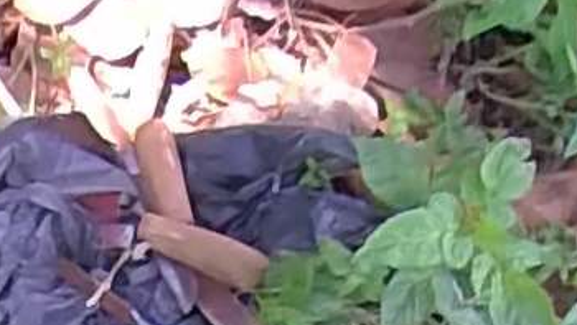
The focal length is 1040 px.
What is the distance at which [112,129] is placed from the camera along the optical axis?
0.750 metres

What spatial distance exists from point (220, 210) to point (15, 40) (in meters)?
0.221

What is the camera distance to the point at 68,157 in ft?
2.048

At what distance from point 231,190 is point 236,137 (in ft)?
0.124

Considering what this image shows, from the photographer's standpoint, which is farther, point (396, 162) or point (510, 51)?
point (510, 51)

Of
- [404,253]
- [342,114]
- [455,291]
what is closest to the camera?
[404,253]

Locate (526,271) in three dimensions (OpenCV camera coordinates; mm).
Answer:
(102, 47, 457)

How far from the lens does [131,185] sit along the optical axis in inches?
25.31

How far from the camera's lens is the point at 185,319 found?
635 millimetres

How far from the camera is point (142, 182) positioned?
0.678 metres

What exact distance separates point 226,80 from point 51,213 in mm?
223

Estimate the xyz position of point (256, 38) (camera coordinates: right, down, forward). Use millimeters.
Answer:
(-25, -96, 816)

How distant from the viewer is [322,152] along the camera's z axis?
672 millimetres

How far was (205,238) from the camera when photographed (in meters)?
0.642

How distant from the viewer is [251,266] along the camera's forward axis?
63.0 centimetres

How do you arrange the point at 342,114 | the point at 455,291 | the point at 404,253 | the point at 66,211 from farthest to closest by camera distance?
the point at 342,114 > the point at 66,211 > the point at 455,291 > the point at 404,253

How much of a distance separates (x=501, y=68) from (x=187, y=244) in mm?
277

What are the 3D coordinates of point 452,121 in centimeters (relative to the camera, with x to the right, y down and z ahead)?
(11.0, -2.8, 71.2)

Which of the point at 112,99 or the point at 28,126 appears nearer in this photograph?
the point at 28,126

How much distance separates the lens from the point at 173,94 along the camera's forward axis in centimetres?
75.9

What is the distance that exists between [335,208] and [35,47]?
0.258 m

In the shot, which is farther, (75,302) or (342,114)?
(342,114)

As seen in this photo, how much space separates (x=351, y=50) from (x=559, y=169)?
0.168m
